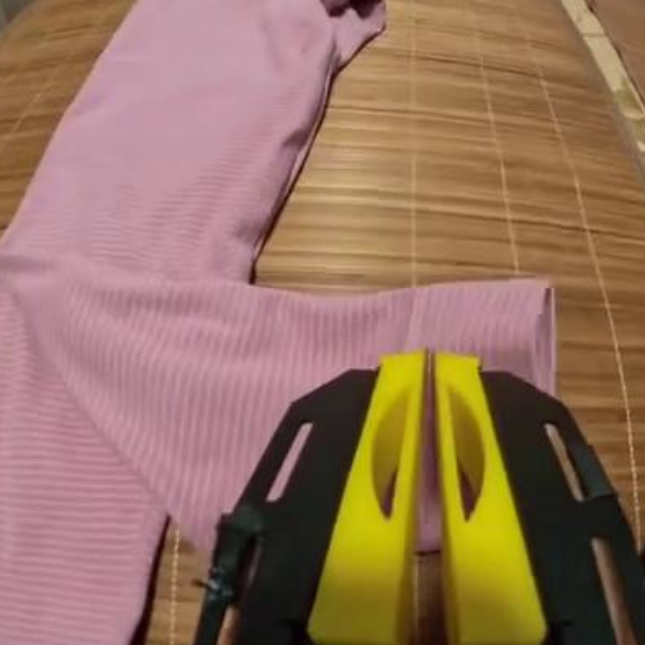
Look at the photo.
Input: Can you tell how far the spot at pixel (396, 138) is from the camera in centimeters? Use a full sentence.
Output: The spot at pixel (396, 138) lies at roughly 40.5 centimeters from the camera.
Input: Can you tell how far the spot at pixel (97, 467) is from the camera in centimeters? Use a full sentence.
Output: The spot at pixel (97, 467) lies at roughly 27.2 centimeters from the camera.
Input: Can you tell how far the spot at pixel (444, 182) is from the camera in centimeters? Use a full sentence.
Output: The spot at pixel (444, 182) lies at roughly 37.6 centimeters from the camera.
Input: Can you tell how far the spot at pixel (246, 100) is from the camera in centimeters? Use a full sentence.
Output: The spot at pixel (246, 100) lies at roughly 40.5 centimeters from the camera.
Input: Can you tell how far the spot at pixel (354, 108) is from the camera in centimeters? Use a full sentence.
Output: The spot at pixel (354, 108) lies at roughly 42.8 centimeters from the camera.
Input: Can you tell how far the spot at pixel (385, 77) is from the camera in centimeters? Use a full sentence.
Output: The spot at pixel (385, 77) lies at roughly 45.5 centimeters from the camera.
Input: what is distance of the spot at pixel (398, 76) to the camera
(in centimeters) Use a full sentence.
Output: The estimated depth of the spot at pixel (398, 76) from the camera is 45.7 centimeters.
Input: What is the direct line distance between the spot at pixel (97, 467) and the spot at pixel (246, 100) in centimeters? Use a full sentence.
Output: The distance separating the spot at pixel (97, 467) and the spot at pixel (246, 100) is roughly 32.5 centimeters.
